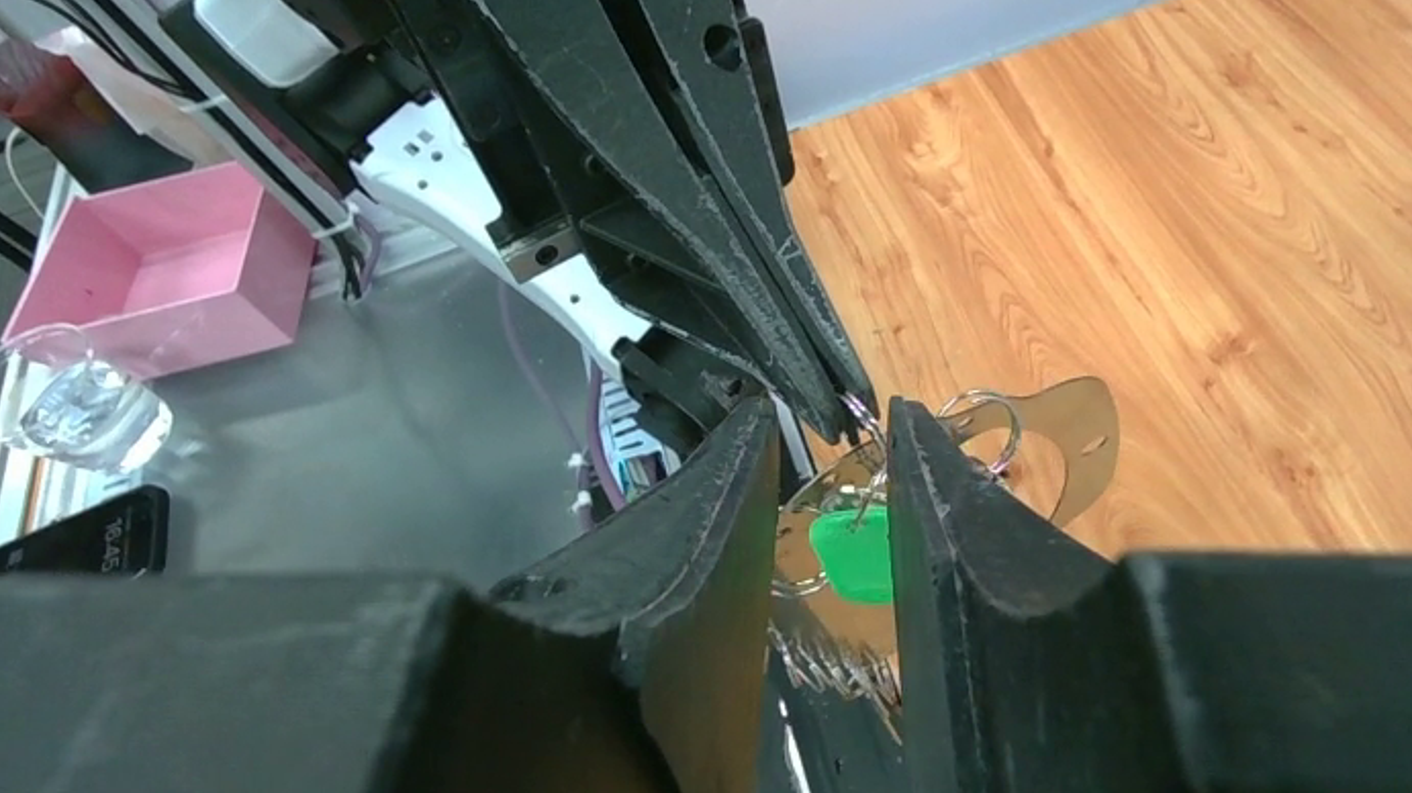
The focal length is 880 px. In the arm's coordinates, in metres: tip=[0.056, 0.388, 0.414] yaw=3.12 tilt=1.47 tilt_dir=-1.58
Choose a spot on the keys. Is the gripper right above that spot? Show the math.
Keys: at (859, 556)
Going straight down, the gripper lands at: (923, 747)
Error right in the image ~ 0.005 m, ignoring height (the point only appears left of the landing spot because of the viewpoint)
Error up in the image ~ -0.010 m, ignoring height (the point only appears above the landing spot because of the viewpoint)
Image right, in the arm's axes = (cos(yaw), sin(yaw)) = (cos(3.12), sin(3.12)) = (-1.000, 0.022)
Image up, in the arm's axes = (-sin(yaw), cos(yaw)) = (-0.022, -1.000)
Move = error right * image right + error up * image up = 0.005 * (-1.000, 0.022) + (-0.010) * (-0.022, -1.000) = (-0.005, 0.010) m
Goal = tip + move = (0.056, 0.388) + (-0.005, 0.010) = (0.051, 0.398) m
Distance to move = sqrt((-0.005)**2 + 0.010**2) = 0.011 m
Lined up (within 0.02 m)? 0.011 < 0.02, so yes
